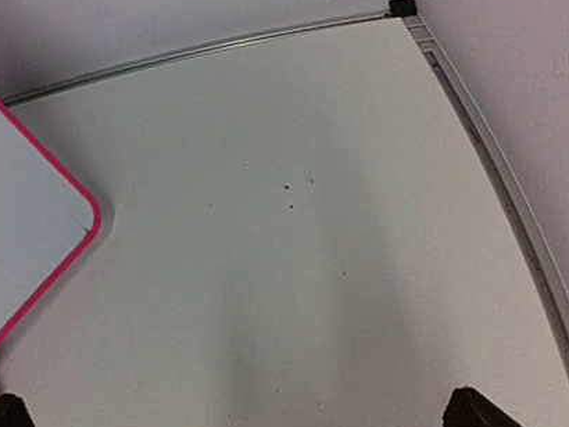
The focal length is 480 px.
Of the two, the surface at x=485, y=275 and the surface at x=218, y=117, which one is farther back?
1. the surface at x=218, y=117 2. the surface at x=485, y=275
Answer: 1
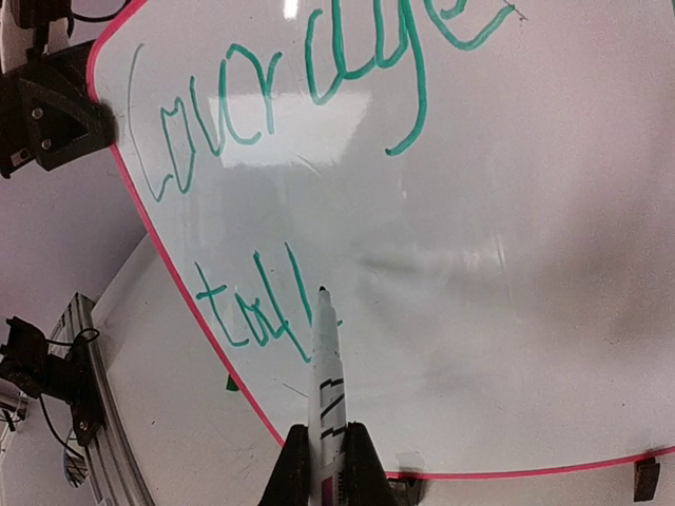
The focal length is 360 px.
Of the two, the surface at x=297, y=414 and the surface at x=116, y=266, which one is farther back?
1. the surface at x=116, y=266 2. the surface at x=297, y=414
Answer: 1
